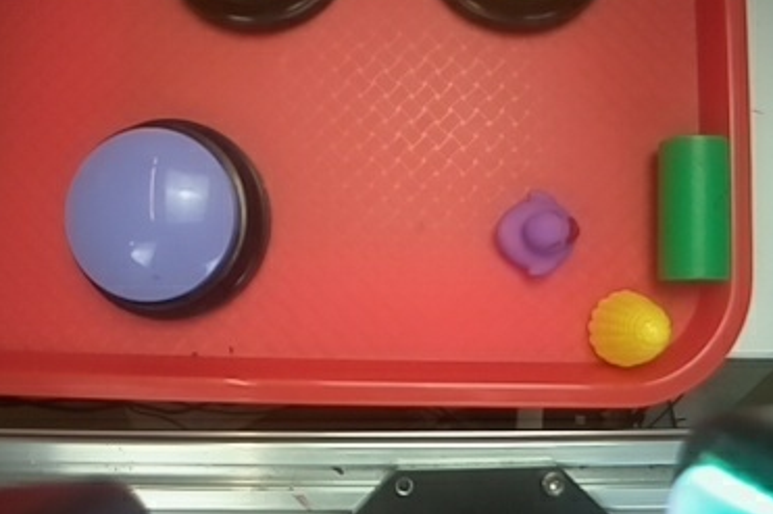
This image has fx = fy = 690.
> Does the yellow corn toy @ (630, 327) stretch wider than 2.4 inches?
No
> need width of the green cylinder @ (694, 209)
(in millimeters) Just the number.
29
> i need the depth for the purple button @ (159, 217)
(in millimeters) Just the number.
274
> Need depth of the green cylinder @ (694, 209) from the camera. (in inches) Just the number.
11.2
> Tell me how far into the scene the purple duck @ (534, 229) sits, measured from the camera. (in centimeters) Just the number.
28.6
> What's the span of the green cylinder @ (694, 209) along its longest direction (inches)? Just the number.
2.4
